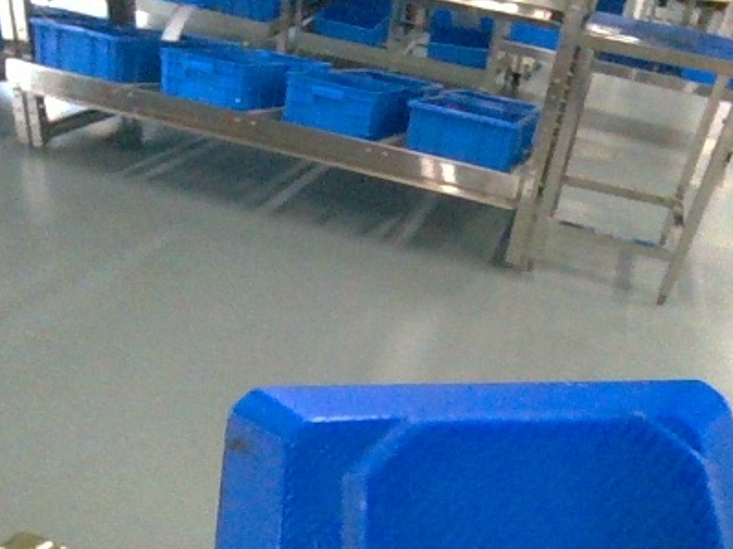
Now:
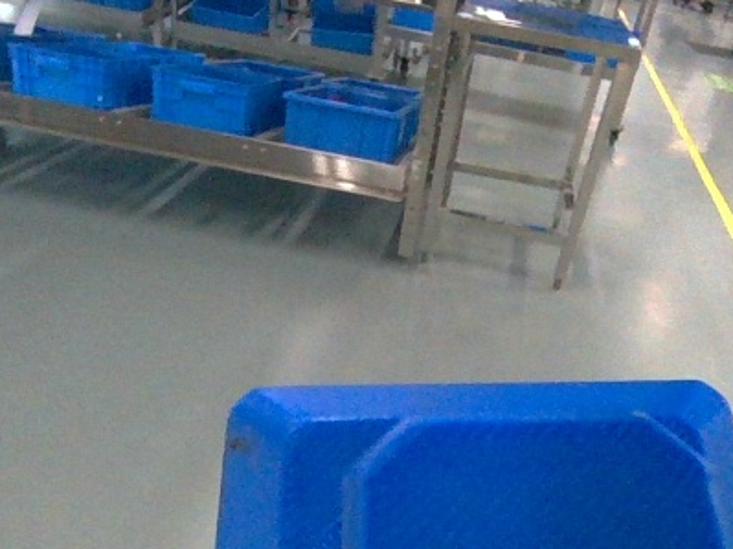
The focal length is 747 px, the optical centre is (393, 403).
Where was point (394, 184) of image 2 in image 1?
[507, 192]
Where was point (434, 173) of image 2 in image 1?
[546, 184]
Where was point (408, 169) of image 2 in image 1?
[522, 179]
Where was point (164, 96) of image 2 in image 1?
[296, 100]
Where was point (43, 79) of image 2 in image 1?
[188, 81]
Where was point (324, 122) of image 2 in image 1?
[446, 129]
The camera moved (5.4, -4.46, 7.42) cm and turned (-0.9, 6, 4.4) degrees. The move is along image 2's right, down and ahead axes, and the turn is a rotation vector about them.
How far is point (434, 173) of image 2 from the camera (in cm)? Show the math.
Same point in image 1: (546, 184)
Lens distortion: small
Corrected for the turn = (546, 184) rotated by (0.9, -6, -4.4) degrees = (449, 166)
Parallax in x = 449 - 434 = 15 px
Pixels from centre = 449 - 393 = 56 px
Depth = (focal length · move right - pixels from centre · move ahead) / parallax = (747 · 5.4 - 56 · 7.42) / 15 = (4033.8 - 415.52) / 15 = 3618.28 / 15 = 241.2 cm
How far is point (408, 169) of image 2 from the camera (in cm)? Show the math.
Same point in image 1: (522, 179)
Lens distortion: small
Corrected for the turn = (522, 179) rotated by (0.9, -6, -4.4) degrees = (425, 163)
Parallax in x = 425 - 408 = 17 px
Pixels from centre = 425 - 393 = 32 px
Depth = (focal length · move right - pixels from centre · move ahead) / parallax = (747 · 5.4 - 32 · 7.42) / 17 = (4033.8 - 237.44) / 17 = 3796.36 / 17 = 223.3 cm
